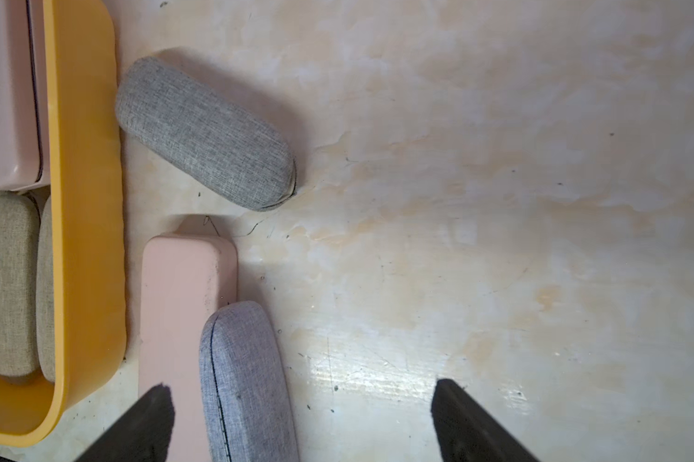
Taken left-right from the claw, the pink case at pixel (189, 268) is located 87 millimetres left.
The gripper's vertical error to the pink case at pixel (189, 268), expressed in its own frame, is 39 millimetres down.
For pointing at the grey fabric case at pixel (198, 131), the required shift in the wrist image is up.
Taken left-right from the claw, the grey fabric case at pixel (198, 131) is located 77 millimetres left.
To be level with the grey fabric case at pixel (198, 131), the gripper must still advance 160 millimetres.
